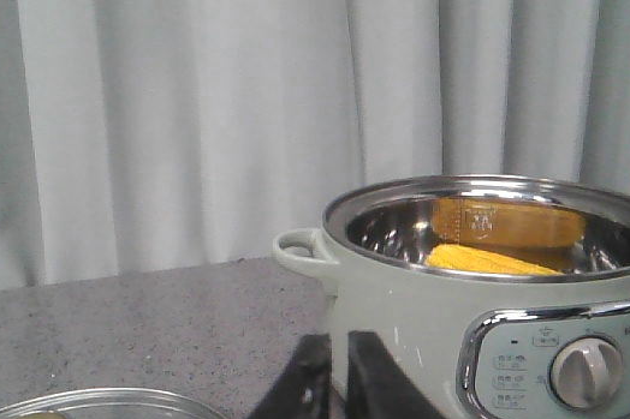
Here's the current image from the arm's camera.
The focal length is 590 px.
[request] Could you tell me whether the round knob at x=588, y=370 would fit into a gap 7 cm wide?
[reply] Yes.
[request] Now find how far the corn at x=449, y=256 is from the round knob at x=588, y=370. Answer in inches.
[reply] 7.2 in.
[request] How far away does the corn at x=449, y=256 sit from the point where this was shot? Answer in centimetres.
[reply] 48.4 cm.
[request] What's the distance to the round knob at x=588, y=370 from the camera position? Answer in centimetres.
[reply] 31.4 cm.
